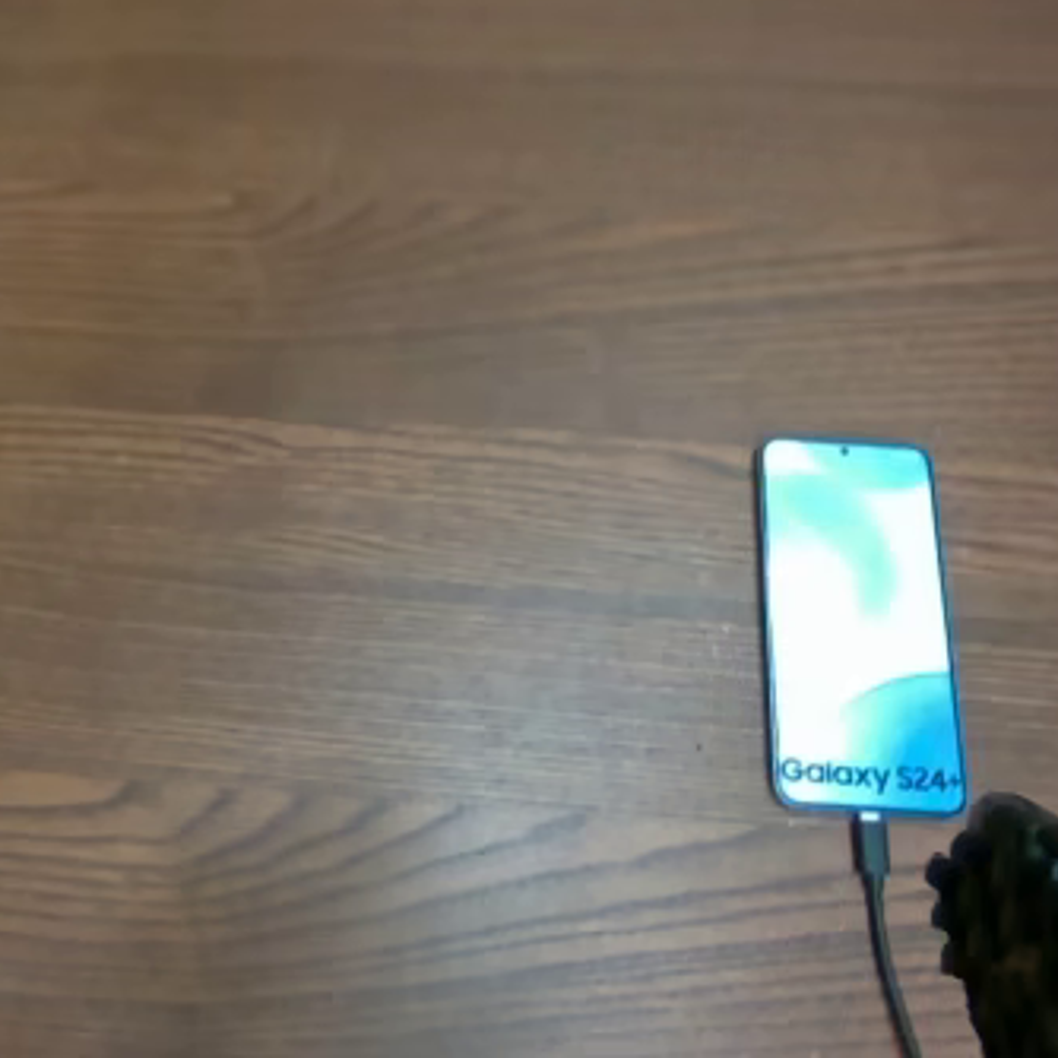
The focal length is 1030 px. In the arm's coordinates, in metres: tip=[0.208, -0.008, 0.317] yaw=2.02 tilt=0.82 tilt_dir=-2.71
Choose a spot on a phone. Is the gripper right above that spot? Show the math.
Phone: pixel (853, 622)
Where the gripper would land: (367, 872)
Offset right in the picture ≈ 0.203 m
Offset up in the picture ≈ 0.100 m
Picture right, in the arm's axes = (cos(yaw), sin(yaw)) = (cos(2.02), sin(2.02)) = (-0.434, 0.901)
Picture up, in the arm's axes = (-sin(yaw), cos(yaw)) = (-0.901, -0.434)
Move = offset right · picture right + offset up · picture up = 0.203 · (-0.434, 0.901) + 0.100 · (-0.901, -0.434) = (-0.178, 0.140) m
Target = tip + move = (0.208, -0.008) + (-0.178, 0.140) = (0.030, 0.132) m
Distance to move = √((-0.178)² + 0.140²) = 0.226 m
Lined up (within 0.02 m)? 0.226 ≥ 0.02, so no
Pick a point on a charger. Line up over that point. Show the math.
Charger: pixel (872, 847)
Where the gripper would land: (367, 872)
Offset right in the picture ≈ 0.199 m
Offset up in the picture ≈ 0.010 m
Picture right, in the arm's axes = (cos(yaw), sin(yaw)) = (cos(2.02), sin(2.02)) = (-0.434, 0.901)
Picture up, in the arm's axes = (-sin(yaw), cos(yaw)) = (-0.901, -0.434)
Move = offset right · picture right + offset up · picture up = 0.199 · (-0.434, 0.901) + 0.010 · (-0.901, -0.434) = (-0.095, 0.175) m
Target = tip + move = (0.208, -0.008) + (-0.095, 0.175) = (0.113, 0.167) m
Distance to move = √((-0.095)² + 0.175²) = 0.199 m
Lined up before the move (within 0.02 m)? 0.199 ≥ 0.02, so no
